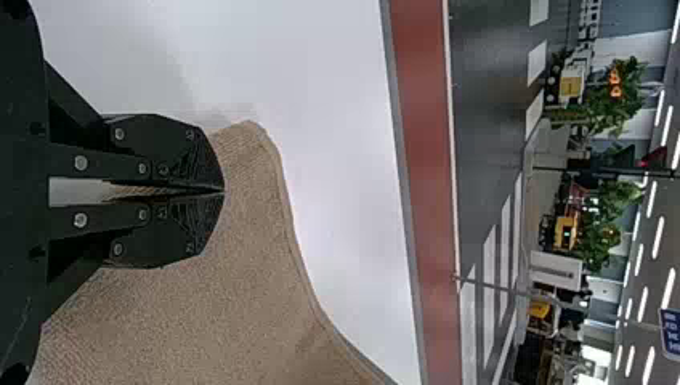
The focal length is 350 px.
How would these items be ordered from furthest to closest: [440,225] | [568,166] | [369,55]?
[568,166], [440,225], [369,55]

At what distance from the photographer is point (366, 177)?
15.99 inches

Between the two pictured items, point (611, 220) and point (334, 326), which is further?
point (611, 220)

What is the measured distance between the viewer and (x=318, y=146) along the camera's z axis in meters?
0.334

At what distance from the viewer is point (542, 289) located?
24.336ft

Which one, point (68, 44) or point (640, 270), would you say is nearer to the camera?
point (68, 44)

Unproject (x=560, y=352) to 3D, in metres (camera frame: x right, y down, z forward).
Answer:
(5.169, 3.780, 8.066)

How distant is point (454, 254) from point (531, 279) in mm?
4965

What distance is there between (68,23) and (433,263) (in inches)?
121.14

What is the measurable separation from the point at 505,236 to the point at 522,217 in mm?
1209

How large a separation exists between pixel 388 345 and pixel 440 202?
2.587 meters

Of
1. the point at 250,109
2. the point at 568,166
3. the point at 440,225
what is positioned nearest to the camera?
the point at 250,109

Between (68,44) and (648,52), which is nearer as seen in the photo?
(68,44)

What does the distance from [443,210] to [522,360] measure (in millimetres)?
6766

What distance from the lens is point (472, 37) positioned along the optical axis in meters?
3.209

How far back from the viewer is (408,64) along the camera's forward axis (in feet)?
7.303

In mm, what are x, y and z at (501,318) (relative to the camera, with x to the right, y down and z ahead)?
(2610, 2065, 5596)

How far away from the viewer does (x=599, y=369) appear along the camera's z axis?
8.008m

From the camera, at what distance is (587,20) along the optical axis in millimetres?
9570

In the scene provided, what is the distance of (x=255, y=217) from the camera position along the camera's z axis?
28.5 centimetres

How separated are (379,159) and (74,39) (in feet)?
1.017

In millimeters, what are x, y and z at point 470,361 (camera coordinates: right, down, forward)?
(1637, 2141, 4325)

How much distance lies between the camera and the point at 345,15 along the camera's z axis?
34.2cm
